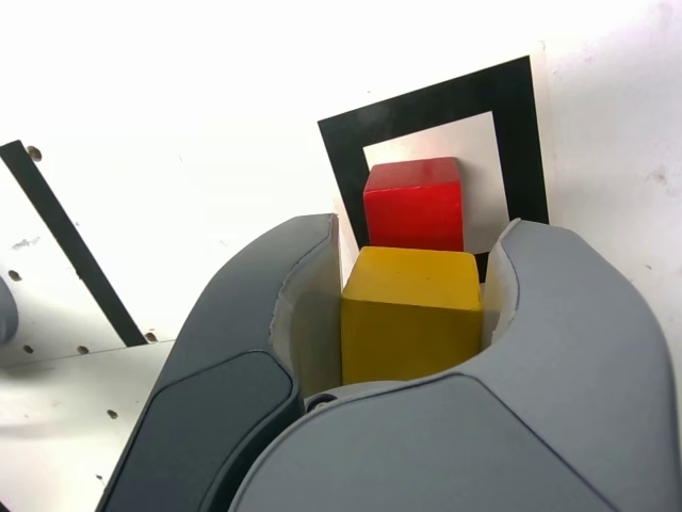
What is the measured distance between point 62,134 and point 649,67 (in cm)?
29.1

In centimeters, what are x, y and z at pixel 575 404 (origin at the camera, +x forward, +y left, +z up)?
(5.7, -3.3, -2.0)

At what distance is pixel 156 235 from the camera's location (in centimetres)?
25.1

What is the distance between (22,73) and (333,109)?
0.554 ft

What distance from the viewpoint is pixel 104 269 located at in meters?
0.271

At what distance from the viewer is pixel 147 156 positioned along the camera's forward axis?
22.8 cm

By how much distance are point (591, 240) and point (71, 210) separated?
0.970 feet

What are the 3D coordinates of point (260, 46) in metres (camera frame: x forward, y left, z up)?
(0.193, 0.036, 0.098)

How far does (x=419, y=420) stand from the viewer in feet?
0.186

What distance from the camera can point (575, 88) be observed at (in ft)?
0.585

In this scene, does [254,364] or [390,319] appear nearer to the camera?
[254,364]

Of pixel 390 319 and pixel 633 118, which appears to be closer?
pixel 390 319

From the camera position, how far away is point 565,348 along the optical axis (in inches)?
2.55

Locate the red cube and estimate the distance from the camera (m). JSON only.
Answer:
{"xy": [415, 204], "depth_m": 0.174}

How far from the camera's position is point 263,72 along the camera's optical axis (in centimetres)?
19.8

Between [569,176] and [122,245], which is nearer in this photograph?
[569,176]

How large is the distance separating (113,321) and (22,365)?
11.3cm

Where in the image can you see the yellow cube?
[410, 316]

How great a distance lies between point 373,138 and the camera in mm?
203
